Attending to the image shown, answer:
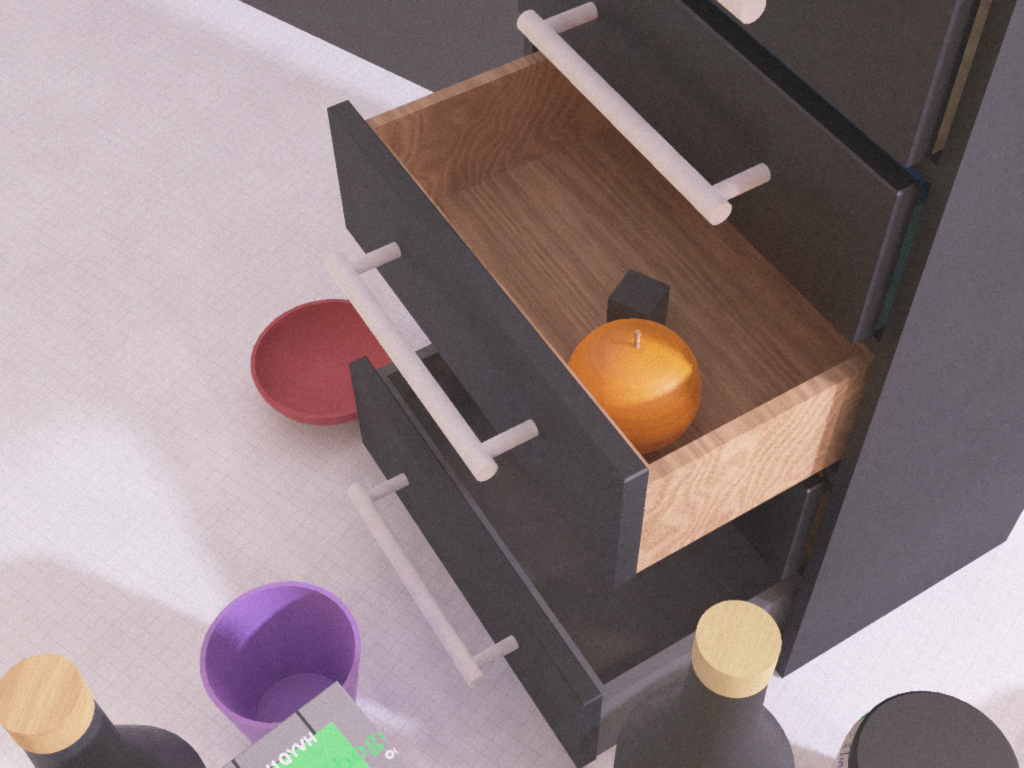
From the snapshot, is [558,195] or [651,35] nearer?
[651,35]

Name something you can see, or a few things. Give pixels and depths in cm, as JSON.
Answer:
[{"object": "bowl", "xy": [314, 361], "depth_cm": 92.4}]

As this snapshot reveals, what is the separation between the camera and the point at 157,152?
106.6 cm

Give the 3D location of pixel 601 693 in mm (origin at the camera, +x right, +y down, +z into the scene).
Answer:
(47, 162, 687)

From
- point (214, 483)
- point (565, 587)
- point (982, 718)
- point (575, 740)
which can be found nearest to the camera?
point (982, 718)

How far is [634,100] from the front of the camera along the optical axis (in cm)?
61.1

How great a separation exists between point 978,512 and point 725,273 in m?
0.214

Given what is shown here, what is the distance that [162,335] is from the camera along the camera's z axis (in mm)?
946

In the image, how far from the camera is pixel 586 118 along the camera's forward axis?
0.751 metres

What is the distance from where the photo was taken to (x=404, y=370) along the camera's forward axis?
1.972 feet

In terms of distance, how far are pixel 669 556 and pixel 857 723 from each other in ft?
0.626

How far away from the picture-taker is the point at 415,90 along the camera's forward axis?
3.641ft

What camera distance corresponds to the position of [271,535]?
33.14 inches

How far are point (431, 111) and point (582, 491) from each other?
234 millimetres

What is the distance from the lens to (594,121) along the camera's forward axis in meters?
0.756

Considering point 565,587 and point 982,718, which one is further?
point 565,587

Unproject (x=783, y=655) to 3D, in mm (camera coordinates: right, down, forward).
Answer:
(158, 158, 761)

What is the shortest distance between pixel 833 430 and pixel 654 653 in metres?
0.234
